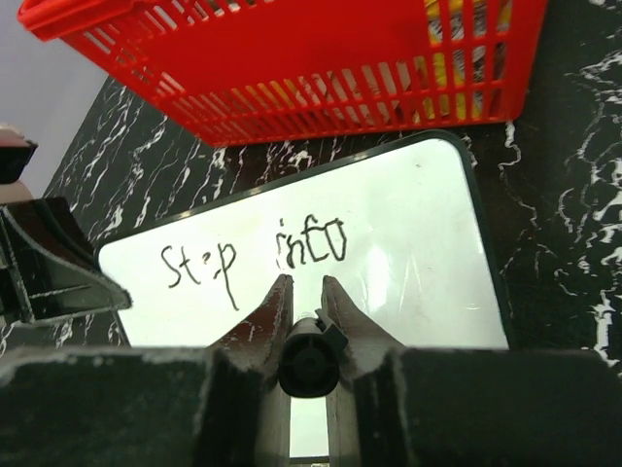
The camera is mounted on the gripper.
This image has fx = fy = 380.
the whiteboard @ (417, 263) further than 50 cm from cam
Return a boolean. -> False
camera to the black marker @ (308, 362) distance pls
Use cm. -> 8.3 cm
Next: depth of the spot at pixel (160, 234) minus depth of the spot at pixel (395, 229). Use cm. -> 5.5 cm
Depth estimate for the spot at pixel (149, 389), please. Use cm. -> 3.2 cm
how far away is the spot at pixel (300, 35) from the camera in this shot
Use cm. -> 29.8 cm
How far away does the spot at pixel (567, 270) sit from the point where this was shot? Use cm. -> 29.0 cm
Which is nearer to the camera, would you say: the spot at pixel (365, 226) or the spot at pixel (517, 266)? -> The spot at pixel (365, 226)
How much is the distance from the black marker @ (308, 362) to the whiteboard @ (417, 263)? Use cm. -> 16.8 cm
